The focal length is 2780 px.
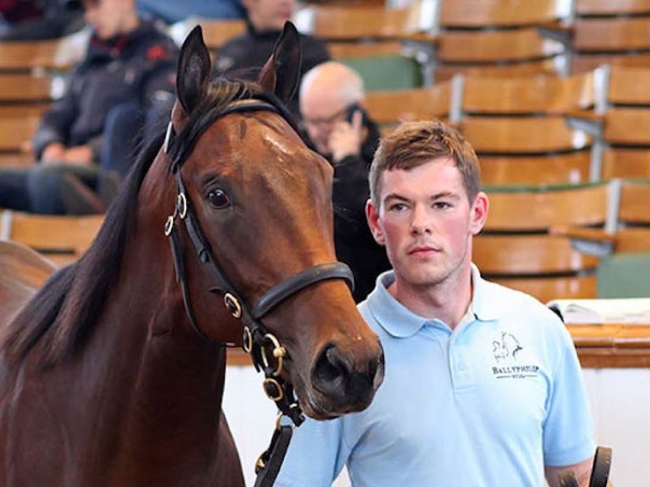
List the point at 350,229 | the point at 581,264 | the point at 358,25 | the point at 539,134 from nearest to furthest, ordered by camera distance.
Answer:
the point at 350,229 < the point at 581,264 < the point at 539,134 < the point at 358,25

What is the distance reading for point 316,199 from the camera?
4.32 meters

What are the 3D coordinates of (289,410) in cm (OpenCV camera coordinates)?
(-5, 26, 426)

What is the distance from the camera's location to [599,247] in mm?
9502

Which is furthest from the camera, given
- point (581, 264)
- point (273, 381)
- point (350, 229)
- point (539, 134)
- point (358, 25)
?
point (358, 25)

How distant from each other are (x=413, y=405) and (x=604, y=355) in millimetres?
1739

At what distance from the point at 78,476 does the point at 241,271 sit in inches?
24.0

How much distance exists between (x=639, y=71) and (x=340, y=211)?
7400 millimetres

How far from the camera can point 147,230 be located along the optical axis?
4699 millimetres

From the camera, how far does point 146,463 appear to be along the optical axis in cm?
467

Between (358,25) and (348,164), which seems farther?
(358,25)

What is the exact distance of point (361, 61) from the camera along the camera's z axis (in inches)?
584

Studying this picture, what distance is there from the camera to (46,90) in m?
17.1

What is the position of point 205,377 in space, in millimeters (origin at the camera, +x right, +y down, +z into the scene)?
(-202, 226, 4672)

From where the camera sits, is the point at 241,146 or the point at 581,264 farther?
the point at 581,264

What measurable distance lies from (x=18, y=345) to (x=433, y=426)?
927 millimetres

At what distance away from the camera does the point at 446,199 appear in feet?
15.0

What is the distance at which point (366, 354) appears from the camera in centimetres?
393

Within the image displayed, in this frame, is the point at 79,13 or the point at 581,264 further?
the point at 79,13

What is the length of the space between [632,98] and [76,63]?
15.7 feet

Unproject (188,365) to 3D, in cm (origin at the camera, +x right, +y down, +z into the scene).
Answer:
(-23, 20, 464)

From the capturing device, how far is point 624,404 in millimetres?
6210

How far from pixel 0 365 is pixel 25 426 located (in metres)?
0.31
